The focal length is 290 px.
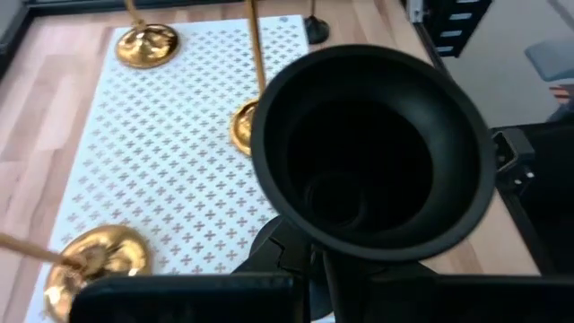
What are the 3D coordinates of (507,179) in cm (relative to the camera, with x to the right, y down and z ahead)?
(27.4, 2.0, 36.2)

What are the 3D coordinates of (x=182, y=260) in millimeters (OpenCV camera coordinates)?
(-76, 68, 205)

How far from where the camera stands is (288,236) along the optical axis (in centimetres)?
7.7

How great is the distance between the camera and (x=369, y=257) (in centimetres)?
6.1

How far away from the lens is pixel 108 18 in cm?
55.9

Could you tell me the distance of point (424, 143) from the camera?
83 millimetres

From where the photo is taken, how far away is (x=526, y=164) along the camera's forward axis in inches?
13.39

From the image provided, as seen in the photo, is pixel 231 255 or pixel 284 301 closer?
pixel 284 301

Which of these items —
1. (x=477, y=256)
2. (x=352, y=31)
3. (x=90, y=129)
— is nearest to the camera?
(x=90, y=129)

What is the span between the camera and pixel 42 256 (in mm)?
148

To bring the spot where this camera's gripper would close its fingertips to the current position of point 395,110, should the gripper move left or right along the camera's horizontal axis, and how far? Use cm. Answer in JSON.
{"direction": "right", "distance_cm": 2.1}

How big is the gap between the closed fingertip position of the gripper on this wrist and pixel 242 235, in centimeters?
11.8

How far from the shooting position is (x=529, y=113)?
121.5 cm

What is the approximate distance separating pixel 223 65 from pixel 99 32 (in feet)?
1.315

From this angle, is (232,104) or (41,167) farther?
(41,167)

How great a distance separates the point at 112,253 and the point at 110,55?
0.222 m

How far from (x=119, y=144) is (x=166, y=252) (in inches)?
4.34

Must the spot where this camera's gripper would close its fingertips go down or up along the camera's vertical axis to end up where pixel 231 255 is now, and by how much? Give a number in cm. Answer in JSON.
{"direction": "down", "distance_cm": 4.6}

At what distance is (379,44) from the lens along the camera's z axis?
1.684 ft

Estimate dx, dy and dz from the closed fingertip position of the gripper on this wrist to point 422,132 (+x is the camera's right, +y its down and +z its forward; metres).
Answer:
(0.028, -0.028, -0.027)

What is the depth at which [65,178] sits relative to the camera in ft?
1.283

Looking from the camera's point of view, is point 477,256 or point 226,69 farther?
point 477,256

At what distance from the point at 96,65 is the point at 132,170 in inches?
14.53

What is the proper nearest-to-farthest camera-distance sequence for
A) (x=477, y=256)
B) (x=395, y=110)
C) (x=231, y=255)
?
(x=395, y=110) < (x=231, y=255) < (x=477, y=256)

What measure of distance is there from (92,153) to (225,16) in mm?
417

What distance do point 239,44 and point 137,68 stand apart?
0.357 ft

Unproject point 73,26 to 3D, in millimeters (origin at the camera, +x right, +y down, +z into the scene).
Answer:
(-411, -262, 547)
